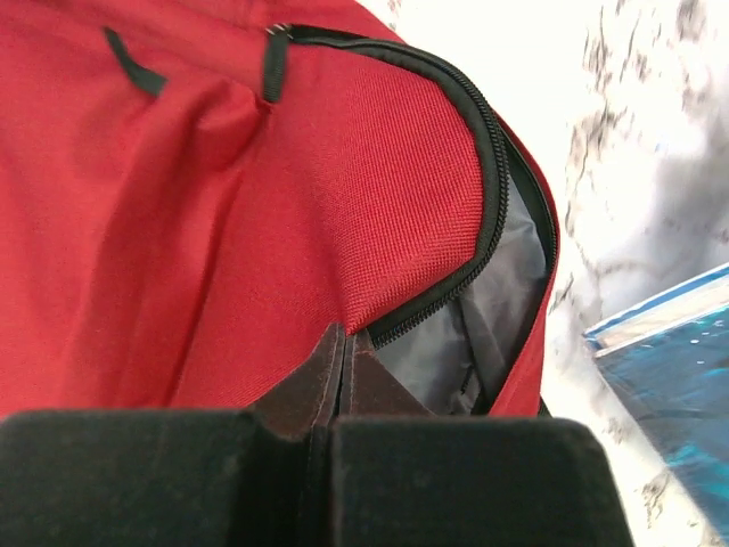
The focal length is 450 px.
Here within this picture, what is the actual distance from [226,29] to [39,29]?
0.335 feet

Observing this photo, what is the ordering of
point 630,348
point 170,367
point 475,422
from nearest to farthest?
1. point 475,422
2. point 630,348
3. point 170,367

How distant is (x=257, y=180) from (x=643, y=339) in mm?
190

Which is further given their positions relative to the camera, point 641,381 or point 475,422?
point 641,381

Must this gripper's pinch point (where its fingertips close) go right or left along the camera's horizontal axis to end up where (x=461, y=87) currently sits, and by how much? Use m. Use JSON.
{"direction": "right", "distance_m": 0.041}

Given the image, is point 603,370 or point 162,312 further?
point 162,312

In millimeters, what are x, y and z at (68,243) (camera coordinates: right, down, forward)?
(-160, -19, 237)

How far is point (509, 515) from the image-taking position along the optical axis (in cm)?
3.0

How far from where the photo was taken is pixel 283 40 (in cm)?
23.1

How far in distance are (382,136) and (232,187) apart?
111mm

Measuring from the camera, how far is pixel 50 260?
0.239 m

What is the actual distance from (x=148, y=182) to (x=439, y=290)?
0.174 meters

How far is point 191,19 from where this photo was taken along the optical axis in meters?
0.234

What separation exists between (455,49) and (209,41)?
0.140m

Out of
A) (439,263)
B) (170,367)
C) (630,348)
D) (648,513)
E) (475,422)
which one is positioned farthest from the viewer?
(648,513)

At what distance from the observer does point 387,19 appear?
0.265 m

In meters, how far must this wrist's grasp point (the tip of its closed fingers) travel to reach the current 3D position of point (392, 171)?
0.058

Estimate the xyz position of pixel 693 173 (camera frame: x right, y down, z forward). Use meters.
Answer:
(0.191, -0.062, 0.259)

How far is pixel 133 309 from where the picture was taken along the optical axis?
23.5 centimetres

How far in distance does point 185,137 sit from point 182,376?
127mm

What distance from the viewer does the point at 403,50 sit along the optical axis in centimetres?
18.6

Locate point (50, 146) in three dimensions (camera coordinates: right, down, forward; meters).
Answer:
(-0.171, -0.071, 0.238)

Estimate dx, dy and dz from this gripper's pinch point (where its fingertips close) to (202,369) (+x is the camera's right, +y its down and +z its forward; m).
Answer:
(-0.079, 0.028, 0.079)

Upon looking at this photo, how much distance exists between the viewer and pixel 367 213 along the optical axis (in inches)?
5.99

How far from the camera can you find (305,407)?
81mm

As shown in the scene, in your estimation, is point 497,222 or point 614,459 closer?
point 497,222

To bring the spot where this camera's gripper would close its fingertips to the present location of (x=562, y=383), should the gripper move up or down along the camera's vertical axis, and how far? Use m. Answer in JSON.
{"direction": "down", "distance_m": 0.044}
